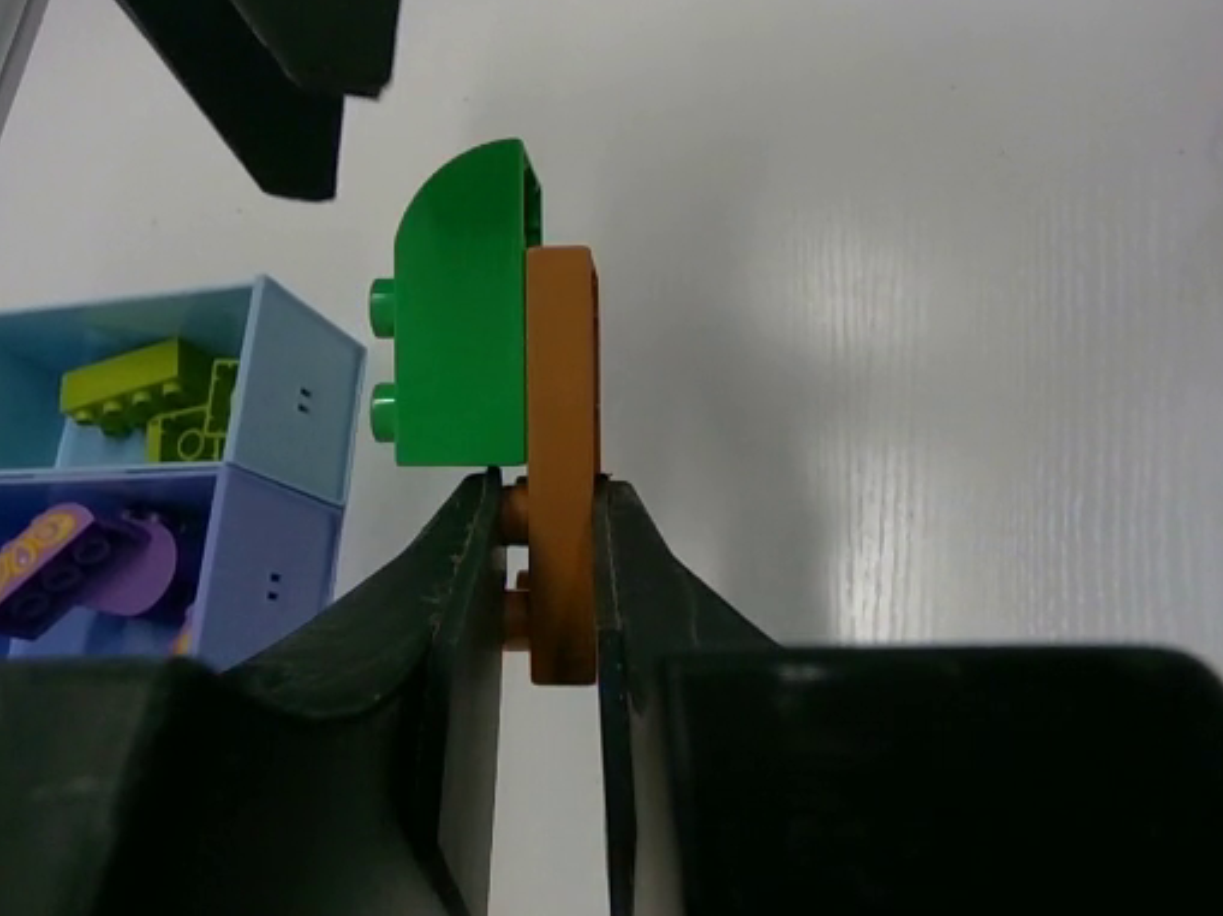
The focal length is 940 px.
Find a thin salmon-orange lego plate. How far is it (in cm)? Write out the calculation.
Location: (565, 409)
Edges: (555, 684), (560, 246)
Apparent size = sqrt((560 - 555)^2 + (684 - 246)^2) = 438 px
Actual size: about 6.2 cm
Depth = focal length * actual size / apparent size = 940 * 6.2 / 438 = 13.3 cm
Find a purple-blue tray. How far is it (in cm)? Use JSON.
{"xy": [263, 590], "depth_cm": 34.7}
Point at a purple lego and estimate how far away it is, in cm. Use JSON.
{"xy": [70, 566], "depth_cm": 36.3}
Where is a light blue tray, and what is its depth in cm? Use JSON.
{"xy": [287, 421], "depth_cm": 36.4}
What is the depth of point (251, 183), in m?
0.48
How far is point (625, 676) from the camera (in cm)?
7.6
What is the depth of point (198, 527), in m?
0.40
